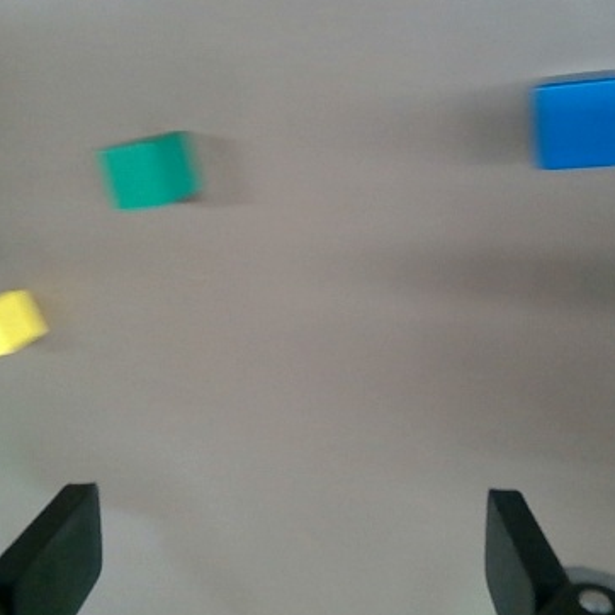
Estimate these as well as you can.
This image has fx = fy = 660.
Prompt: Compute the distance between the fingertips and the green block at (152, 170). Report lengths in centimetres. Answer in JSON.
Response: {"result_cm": 37.5}

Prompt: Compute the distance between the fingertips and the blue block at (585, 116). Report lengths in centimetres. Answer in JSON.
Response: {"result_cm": 29.5}

